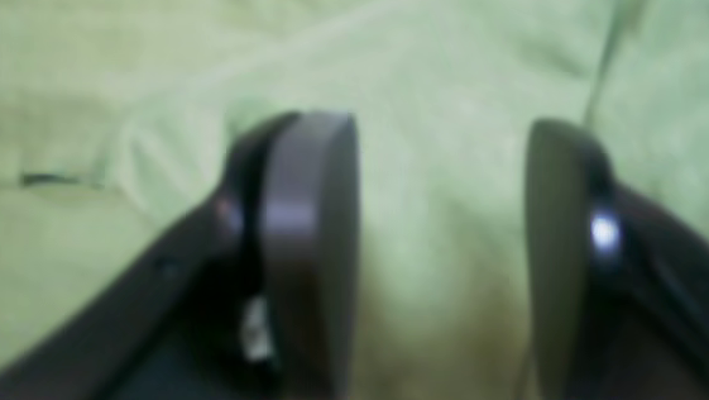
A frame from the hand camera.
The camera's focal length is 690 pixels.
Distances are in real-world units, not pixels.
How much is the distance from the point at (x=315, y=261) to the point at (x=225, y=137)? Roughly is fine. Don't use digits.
one hundred ninety-four millimetres
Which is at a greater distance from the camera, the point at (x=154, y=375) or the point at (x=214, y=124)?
the point at (x=214, y=124)
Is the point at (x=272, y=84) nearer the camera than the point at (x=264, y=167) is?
no
